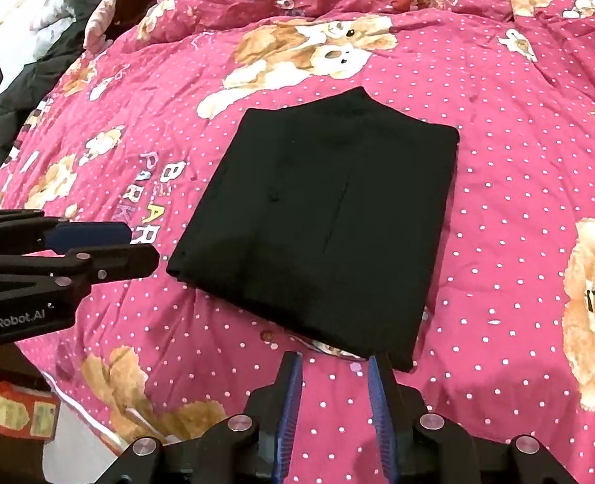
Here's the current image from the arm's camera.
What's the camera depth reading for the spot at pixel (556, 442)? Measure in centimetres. 12.1 cm
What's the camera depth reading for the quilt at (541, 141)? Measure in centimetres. 22.9 cm
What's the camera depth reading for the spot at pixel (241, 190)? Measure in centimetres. 27.6 cm
